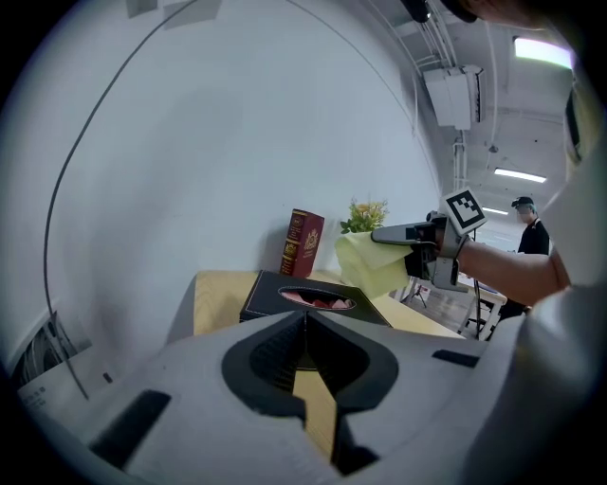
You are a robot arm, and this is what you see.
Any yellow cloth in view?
Yes
